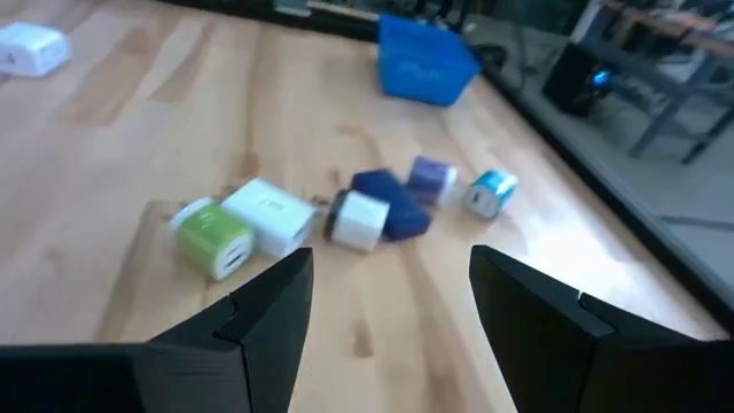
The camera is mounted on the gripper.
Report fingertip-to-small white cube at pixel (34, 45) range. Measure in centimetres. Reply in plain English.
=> Distance is 36.8 centimetres.
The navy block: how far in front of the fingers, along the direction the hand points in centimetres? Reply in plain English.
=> About 17.3 centimetres.
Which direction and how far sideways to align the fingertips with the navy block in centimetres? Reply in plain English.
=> Probably 0.3 centimetres left.
